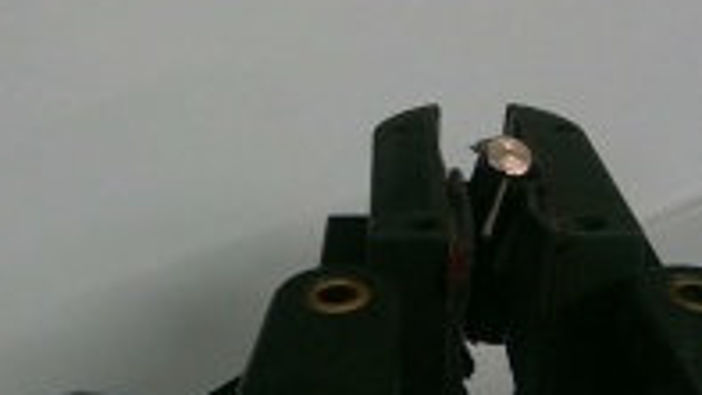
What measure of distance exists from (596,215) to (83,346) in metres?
0.095

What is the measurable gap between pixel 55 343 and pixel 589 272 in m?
0.097

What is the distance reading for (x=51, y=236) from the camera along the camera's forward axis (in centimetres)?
14.9

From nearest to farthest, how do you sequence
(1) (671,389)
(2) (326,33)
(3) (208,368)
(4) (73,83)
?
(1) (671,389)
(3) (208,368)
(4) (73,83)
(2) (326,33)

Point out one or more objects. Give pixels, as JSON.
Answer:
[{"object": "small round-headed metal pin", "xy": [504, 158]}]

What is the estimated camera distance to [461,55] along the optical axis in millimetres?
197

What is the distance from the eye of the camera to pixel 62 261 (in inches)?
5.75

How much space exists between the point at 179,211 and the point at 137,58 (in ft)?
0.149

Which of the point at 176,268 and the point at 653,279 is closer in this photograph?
the point at 653,279

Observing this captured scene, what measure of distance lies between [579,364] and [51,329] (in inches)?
3.76

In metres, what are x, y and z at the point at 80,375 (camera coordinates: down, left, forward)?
(0.029, 0.045, 0.134)

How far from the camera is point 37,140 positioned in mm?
163

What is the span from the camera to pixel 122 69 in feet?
0.584

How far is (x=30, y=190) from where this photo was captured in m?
0.155

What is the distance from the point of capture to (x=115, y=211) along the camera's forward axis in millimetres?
154

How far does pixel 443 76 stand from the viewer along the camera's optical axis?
0.191 metres

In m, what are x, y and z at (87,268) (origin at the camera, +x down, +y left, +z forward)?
(0.013, 0.048, 0.146)

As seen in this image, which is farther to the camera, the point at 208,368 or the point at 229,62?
the point at 229,62
